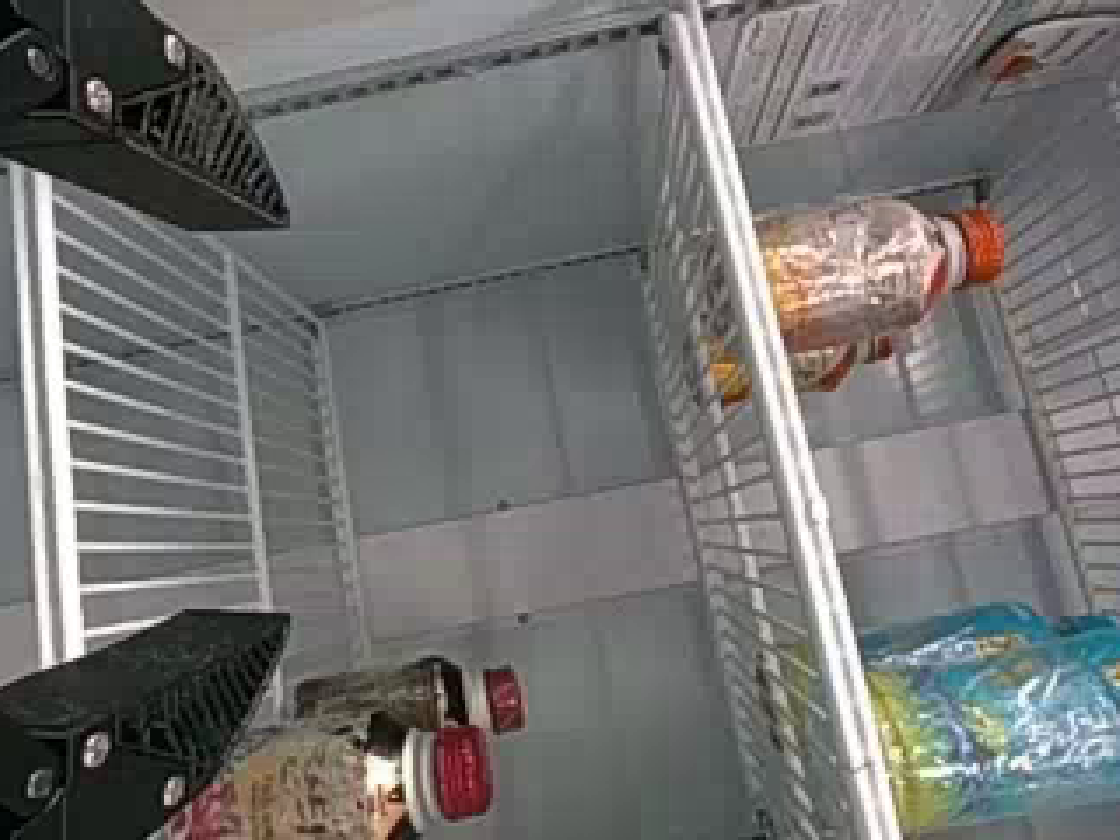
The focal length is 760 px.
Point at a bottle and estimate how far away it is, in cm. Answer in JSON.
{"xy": [866, 260], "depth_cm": 33.8}
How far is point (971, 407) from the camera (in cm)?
62.7
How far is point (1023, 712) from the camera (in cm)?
30.4
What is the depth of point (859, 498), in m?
0.596
